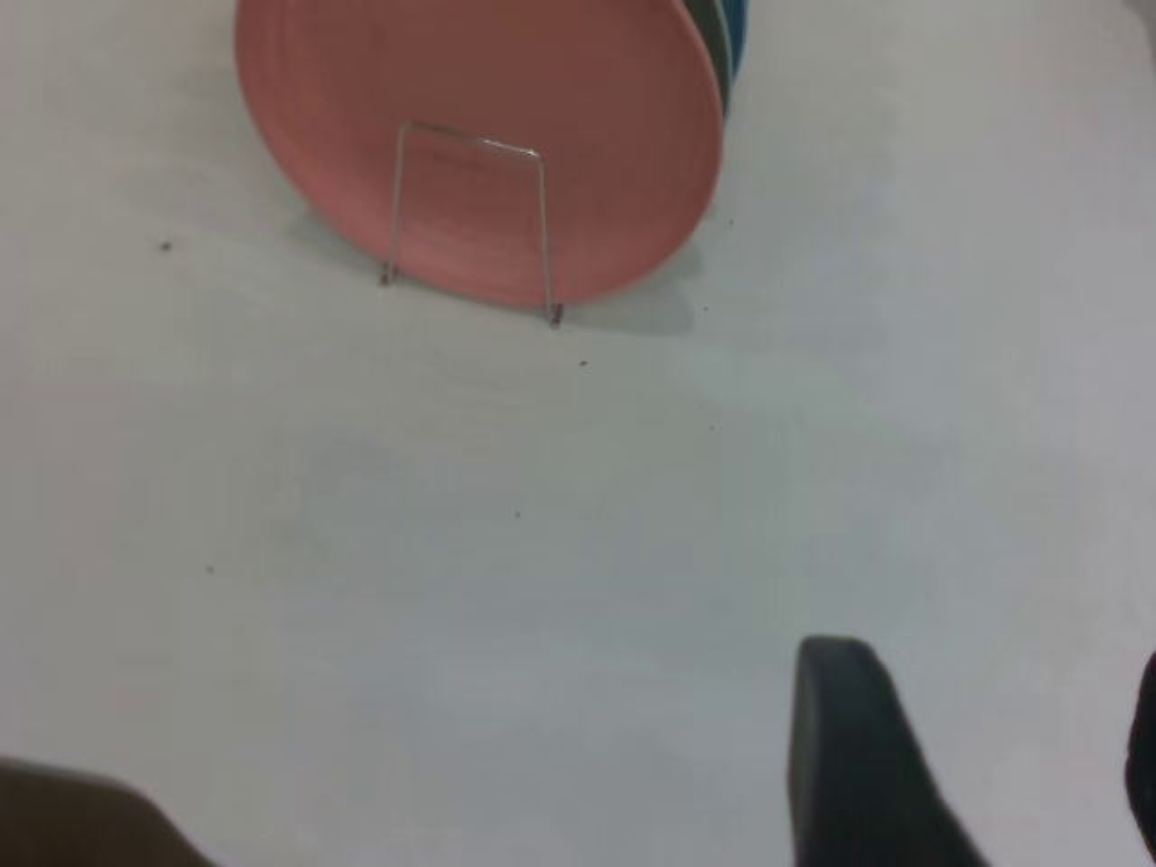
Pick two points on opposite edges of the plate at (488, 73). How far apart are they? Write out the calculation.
Physical span ≈ 20.0 cm
Edges: (279, 163), (719, 163)
Span in the image = 719 − 279 = 440 px
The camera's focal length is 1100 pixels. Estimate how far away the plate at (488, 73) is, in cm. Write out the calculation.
Distance from the camera = focal length × physical span / span in the image = 1100 × 20.0 / 440 = 50.0 cm
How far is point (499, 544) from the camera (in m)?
0.47
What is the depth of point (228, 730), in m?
0.41
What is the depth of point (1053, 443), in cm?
52.1
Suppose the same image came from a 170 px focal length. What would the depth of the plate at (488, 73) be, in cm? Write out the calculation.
Distance from the camera = focal length × physical span / span in the image = 170 × 20.0 / 440 = 7.7 cm
